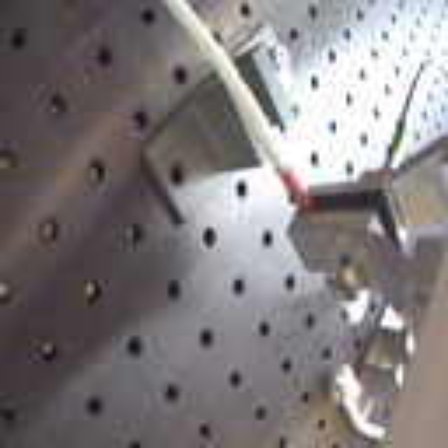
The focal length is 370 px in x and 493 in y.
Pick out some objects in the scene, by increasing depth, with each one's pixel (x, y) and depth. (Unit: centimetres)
- metal bracket: [208, 138]; 15.8 cm
- metal bracket: [379, 376]; 22.8 cm

